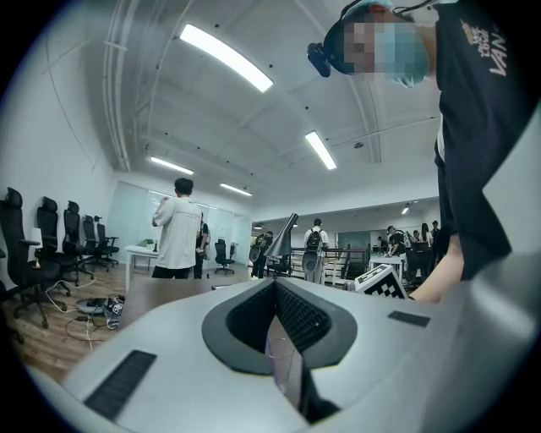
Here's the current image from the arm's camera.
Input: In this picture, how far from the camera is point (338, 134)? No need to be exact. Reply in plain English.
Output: 2.6 m from the camera.
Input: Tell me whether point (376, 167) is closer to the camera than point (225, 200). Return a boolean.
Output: True
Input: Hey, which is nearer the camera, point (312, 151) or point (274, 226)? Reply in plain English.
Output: It's point (312, 151).
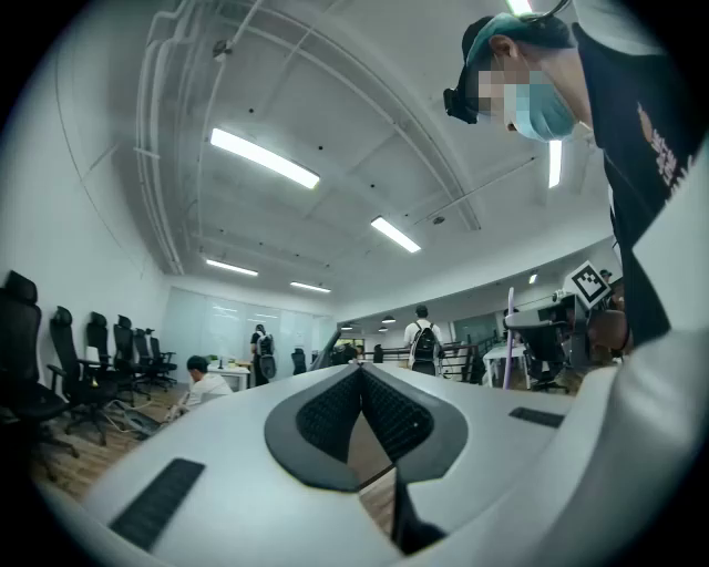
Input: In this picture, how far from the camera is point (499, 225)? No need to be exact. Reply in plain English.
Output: 2.9 m from the camera.
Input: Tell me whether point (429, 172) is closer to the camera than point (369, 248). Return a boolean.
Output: True
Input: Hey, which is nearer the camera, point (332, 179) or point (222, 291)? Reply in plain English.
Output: It's point (332, 179).
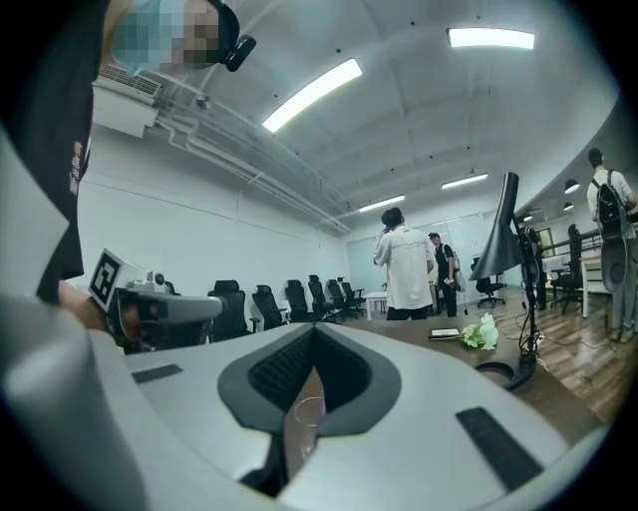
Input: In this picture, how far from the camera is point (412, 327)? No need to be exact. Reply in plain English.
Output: 0.7 m from the camera.
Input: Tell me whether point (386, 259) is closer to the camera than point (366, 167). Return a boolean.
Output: True
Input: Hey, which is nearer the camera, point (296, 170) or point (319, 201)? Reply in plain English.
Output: It's point (296, 170).
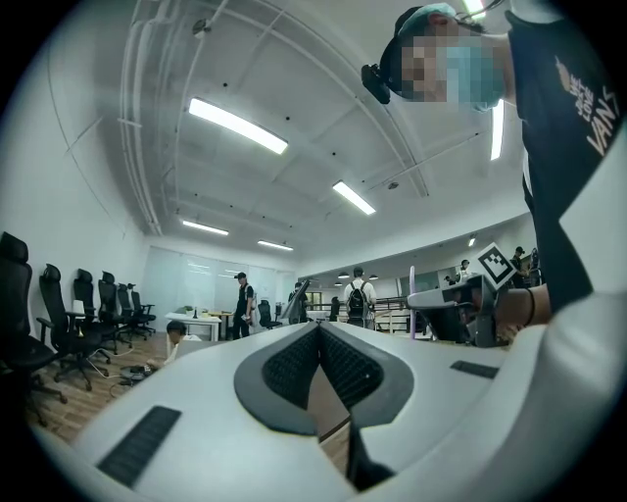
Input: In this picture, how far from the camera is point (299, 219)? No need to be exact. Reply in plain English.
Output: 4.9 m from the camera.
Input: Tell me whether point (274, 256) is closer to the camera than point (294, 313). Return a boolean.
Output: False
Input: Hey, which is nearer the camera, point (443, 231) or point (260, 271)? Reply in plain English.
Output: It's point (443, 231).
